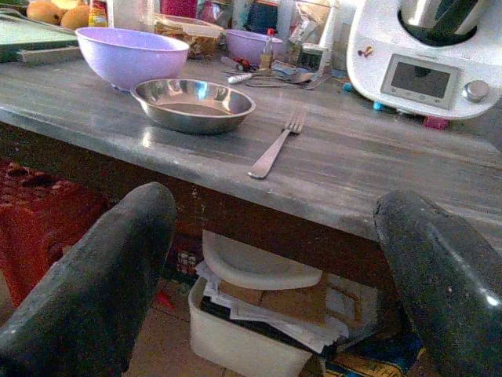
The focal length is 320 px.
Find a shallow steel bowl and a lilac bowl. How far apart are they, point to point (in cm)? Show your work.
Shallow steel bowl: pixel (190, 106), depth: about 40.8 cm
Lilac bowl: pixel (128, 58), depth: about 37.8 cm
Offset across the image: about 8.6 cm
Depth offset = 40.8 - 37.8 = 3.0 cm
Distance = sqrt(offset across the image^2 + depth offset^2) = sqrt(8.6^2 + 3.0^2) = 9.1 cm
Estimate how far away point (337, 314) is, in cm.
71.6
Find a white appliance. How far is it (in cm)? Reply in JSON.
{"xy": [452, 82], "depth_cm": 56.1}
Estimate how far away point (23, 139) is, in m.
0.34
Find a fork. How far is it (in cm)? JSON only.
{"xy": [293, 126], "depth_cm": 42.3}
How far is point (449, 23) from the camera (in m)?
0.56
